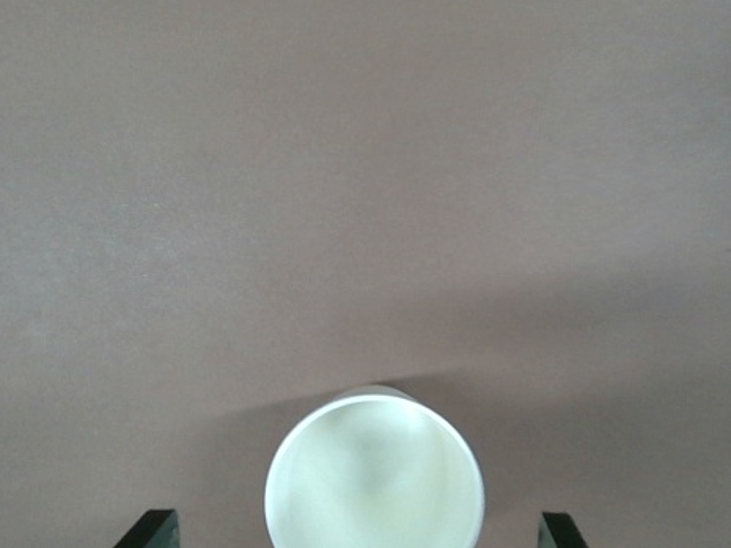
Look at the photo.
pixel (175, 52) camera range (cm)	29.1
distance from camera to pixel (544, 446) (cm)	29.4
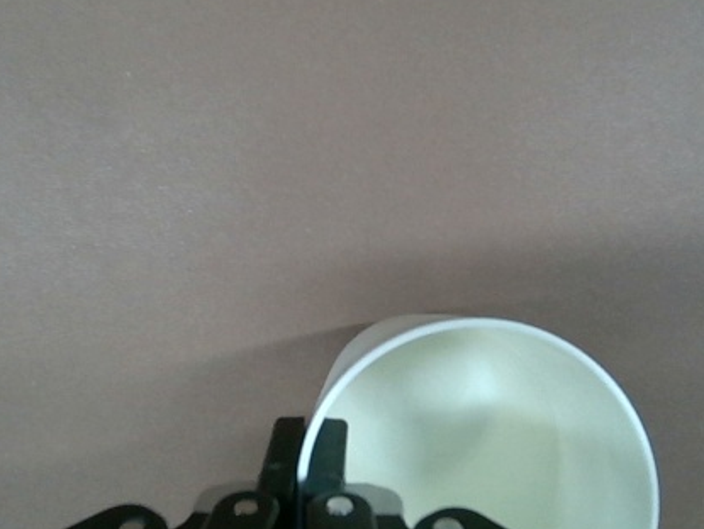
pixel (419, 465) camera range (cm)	22.0
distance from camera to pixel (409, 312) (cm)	22.7
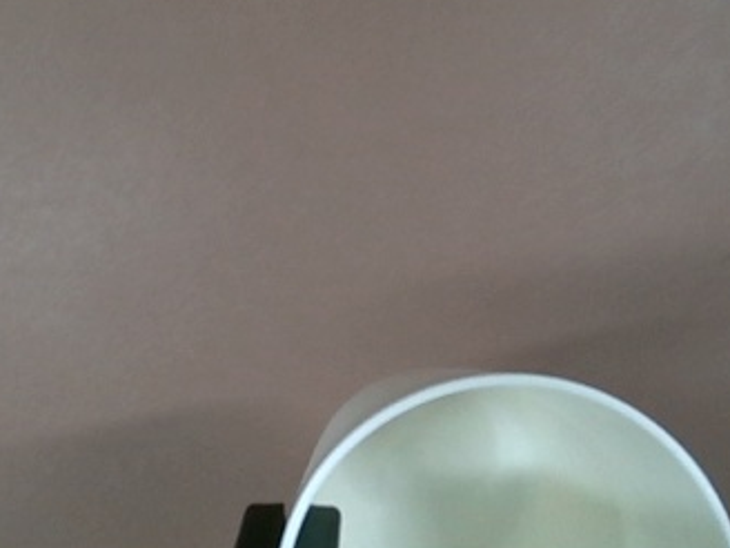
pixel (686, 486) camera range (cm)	15.7
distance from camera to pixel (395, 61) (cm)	32.1
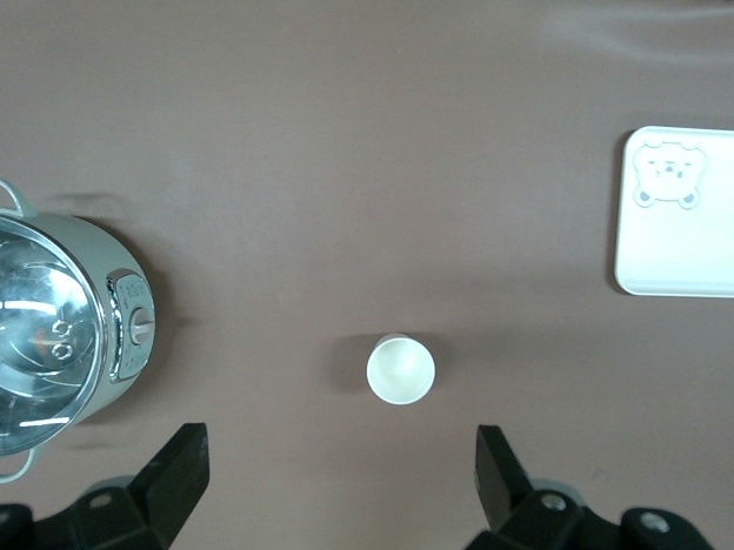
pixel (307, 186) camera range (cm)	57.8
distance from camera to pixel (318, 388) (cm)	59.6
